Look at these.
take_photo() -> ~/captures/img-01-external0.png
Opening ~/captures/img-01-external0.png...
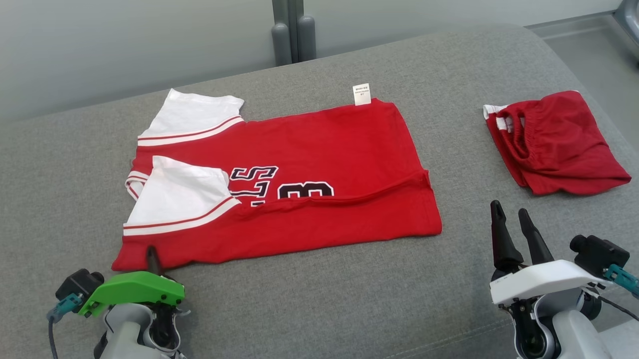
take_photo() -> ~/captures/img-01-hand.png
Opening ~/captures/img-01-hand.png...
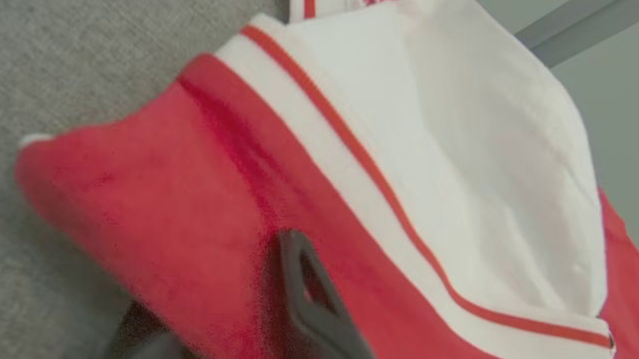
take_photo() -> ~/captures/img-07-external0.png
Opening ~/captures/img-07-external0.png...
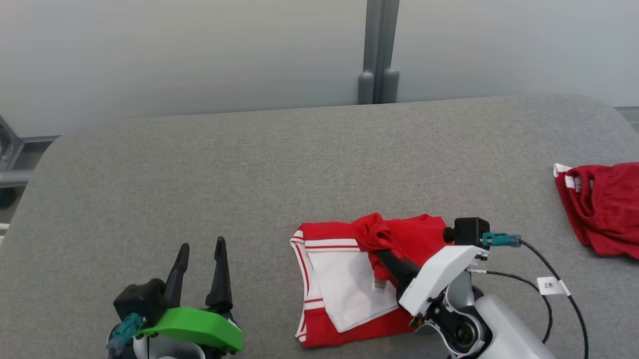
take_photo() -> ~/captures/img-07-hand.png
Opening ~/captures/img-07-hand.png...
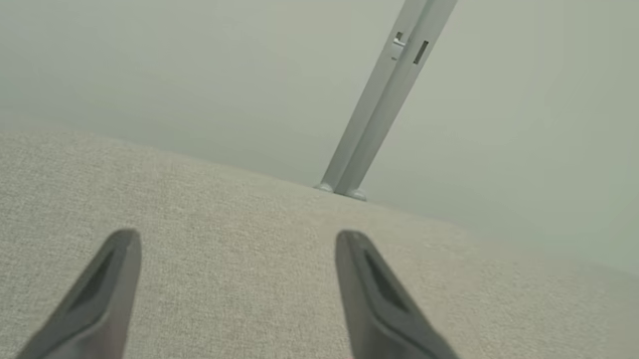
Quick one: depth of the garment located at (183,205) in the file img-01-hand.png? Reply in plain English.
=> 88 mm from the camera.
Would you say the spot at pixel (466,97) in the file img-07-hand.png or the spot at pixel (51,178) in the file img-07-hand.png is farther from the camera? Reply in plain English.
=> The more distant is the spot at pixel (466,97) in the file img-07-hand.png.
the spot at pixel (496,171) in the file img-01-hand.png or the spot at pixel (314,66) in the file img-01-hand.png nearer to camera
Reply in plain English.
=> It's the spot at pixel (314,66) in the file img-01-hand.png.
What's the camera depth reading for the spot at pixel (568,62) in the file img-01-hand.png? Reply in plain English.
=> It's roughly 679 mm from the lens.
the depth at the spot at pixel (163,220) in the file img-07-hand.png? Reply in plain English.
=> About 341 mm.
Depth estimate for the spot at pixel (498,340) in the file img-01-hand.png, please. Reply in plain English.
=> Around 150 mm.
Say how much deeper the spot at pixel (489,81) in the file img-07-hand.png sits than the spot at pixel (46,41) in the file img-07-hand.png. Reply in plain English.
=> 196 mm behind.
